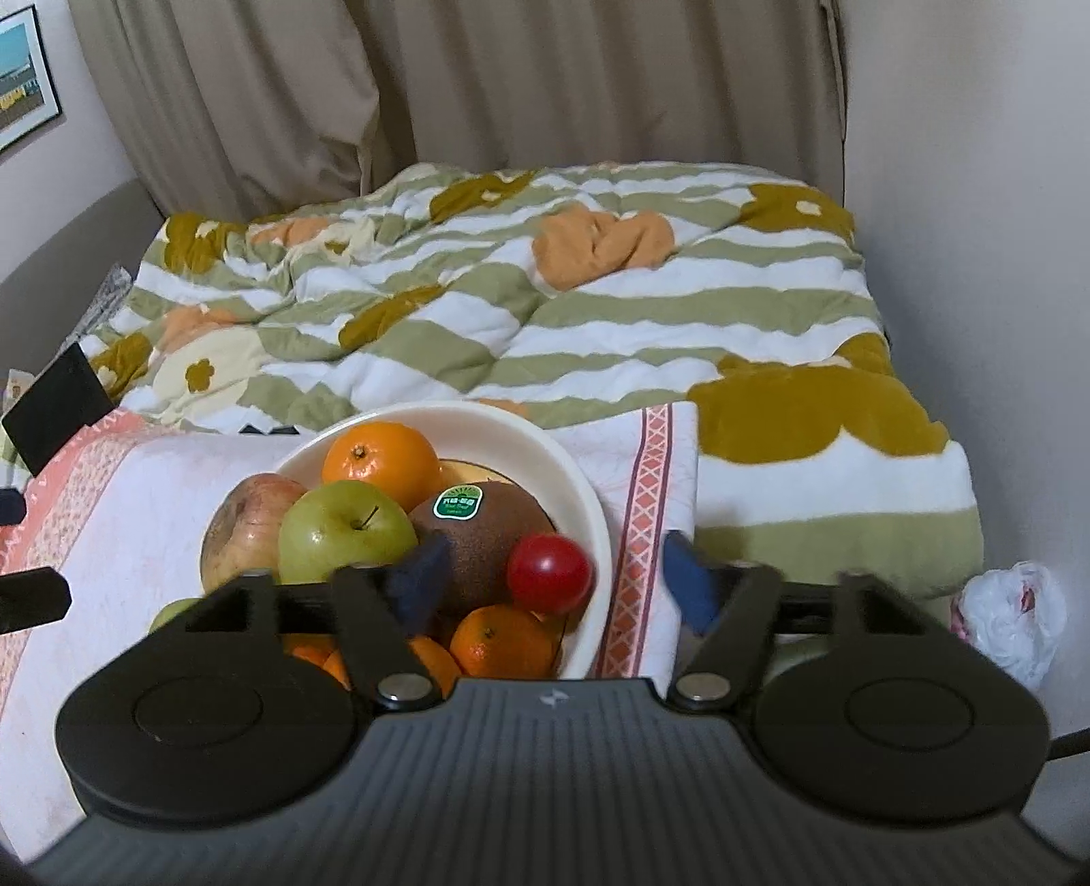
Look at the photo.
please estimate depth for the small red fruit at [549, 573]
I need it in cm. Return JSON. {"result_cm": 16.9}
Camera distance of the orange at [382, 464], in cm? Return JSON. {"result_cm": 21.5}
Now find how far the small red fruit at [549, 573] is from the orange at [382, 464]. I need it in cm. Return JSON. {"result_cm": 9.2}
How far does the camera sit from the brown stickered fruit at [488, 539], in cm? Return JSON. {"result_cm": 18.8}
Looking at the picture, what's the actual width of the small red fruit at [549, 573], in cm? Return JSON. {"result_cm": 3.0}
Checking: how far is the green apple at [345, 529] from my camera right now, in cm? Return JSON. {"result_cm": 15.5}
